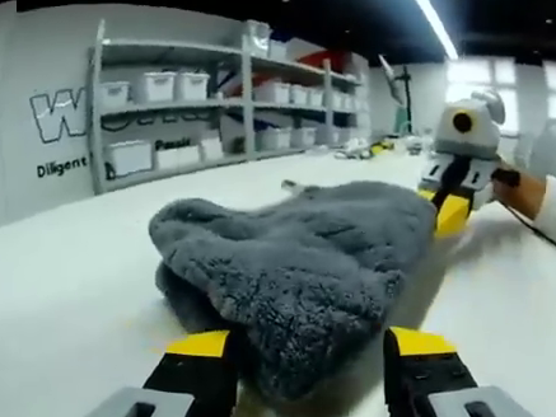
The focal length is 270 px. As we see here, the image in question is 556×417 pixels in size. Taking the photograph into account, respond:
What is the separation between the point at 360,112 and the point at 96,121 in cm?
434.4

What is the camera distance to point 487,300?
152 mm

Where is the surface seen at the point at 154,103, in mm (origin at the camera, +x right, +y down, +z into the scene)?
(-1001, -830, 1885)

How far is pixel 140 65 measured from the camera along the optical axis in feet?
7.208

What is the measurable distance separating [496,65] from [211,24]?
5277mm

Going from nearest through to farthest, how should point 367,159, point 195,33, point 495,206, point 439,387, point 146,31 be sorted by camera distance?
point 439,387 < point 495,206 < point 367,159 < point 146,31 < point 195,33

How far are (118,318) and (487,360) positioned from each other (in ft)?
0.883

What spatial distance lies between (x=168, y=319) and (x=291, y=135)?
349.6 cm

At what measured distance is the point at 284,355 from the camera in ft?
0.324

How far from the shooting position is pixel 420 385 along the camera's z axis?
6.0 cm

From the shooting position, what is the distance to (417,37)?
12.985ft

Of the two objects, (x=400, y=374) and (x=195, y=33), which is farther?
(x=195, y=33)

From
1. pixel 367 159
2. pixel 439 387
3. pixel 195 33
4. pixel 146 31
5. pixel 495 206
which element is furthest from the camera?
pixel 195 33

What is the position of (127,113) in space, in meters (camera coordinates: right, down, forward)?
(-1.457, -0.898, 2.190)

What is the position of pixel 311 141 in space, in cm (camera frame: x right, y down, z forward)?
(45.3, -93.8, 369.1)

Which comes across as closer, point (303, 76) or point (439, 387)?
point (439, 387)

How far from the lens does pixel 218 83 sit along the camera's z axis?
287.1 cm

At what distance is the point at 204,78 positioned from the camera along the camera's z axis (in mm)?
2184

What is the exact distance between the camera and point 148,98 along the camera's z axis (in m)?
1.848

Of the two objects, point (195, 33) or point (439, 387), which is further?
point (195, 33)

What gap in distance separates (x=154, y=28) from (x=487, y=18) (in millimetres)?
4777

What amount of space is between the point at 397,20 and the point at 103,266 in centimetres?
513.3

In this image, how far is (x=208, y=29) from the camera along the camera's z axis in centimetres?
271.5
